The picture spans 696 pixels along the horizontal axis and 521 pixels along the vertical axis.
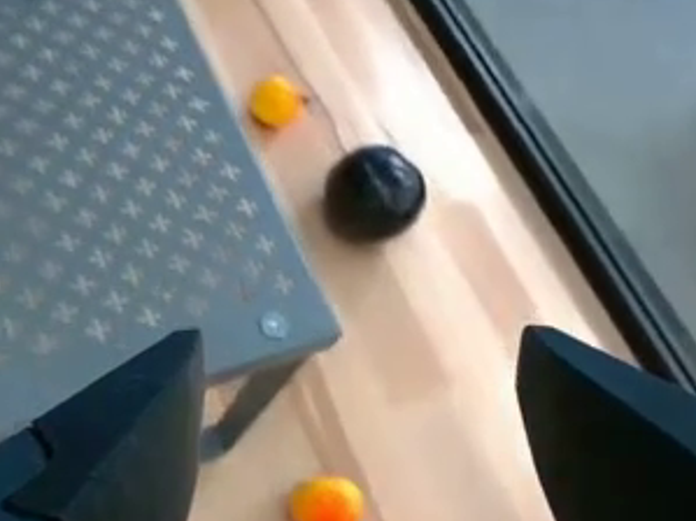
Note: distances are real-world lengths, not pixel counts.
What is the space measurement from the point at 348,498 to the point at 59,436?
293 mm

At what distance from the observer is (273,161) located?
1.536 ft

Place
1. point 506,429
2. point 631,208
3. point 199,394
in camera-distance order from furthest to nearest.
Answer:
1. point 631,208
2. point 506,429
3. point 199,394

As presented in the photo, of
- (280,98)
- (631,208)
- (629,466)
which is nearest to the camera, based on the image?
(629,466)

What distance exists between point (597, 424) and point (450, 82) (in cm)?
51.4

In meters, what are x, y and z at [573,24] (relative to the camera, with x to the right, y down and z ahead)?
(0.693, -0.729, 2.353)

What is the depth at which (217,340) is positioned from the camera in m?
0.240

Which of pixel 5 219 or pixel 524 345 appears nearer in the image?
pixel 524 345

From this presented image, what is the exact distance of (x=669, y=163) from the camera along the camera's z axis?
2171 millimetres

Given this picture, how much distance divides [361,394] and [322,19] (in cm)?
29.3

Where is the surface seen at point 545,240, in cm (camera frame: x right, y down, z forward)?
(13.4, -1.4, 52.4)

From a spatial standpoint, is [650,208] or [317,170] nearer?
[317,170]

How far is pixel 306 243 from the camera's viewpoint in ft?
1.460

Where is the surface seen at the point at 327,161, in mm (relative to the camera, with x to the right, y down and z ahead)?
(-14, -63, 485)

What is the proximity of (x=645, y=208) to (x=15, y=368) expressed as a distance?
2.029 meters

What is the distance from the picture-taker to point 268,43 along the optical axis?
52.2 centimetres

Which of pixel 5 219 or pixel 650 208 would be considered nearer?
pixel 5 219

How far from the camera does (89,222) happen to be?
244mm

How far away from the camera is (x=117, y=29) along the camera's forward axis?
292mm

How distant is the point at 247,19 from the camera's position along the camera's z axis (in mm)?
527

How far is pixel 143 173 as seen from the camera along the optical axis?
262 millimetres

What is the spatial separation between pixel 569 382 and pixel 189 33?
0.256 metres

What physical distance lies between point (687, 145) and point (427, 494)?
2139mm
